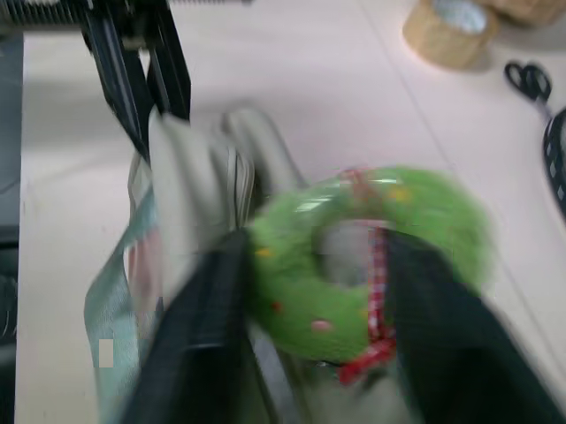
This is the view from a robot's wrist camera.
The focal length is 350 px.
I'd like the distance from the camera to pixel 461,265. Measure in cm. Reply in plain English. The estimated depth of pixel 461,265 from the camera is 9.1 cm.
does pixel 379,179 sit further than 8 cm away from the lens Yep.
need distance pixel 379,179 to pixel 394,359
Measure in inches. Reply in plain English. From pixel 379,179 to pixel 394,359 it is 1.9 in.
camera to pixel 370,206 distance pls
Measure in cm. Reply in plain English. Pixel 370,206 sits 10.0 cm from the camera.
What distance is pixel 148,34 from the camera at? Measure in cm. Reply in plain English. Looking through the camera, pixel 148,34 is about 14.7 cm away.
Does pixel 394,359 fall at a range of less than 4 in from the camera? Yep.
